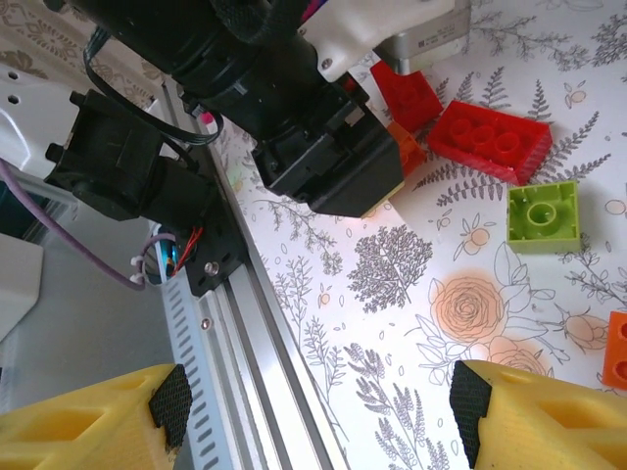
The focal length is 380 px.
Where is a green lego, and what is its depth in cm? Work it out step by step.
Position in the image: (542, 215)
Edges: (540, 185), (545, 252)
Span in pixels = √((545 − 540)² + (252 − 185)²) = 67 px
Physical span ≈ 3.5 cm
Depth = focal length × physical span / span in pixels = 380 × 3.5 / 67 = 19.9 cm
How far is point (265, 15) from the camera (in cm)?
13.8
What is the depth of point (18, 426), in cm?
6.3
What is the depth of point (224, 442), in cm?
28.9
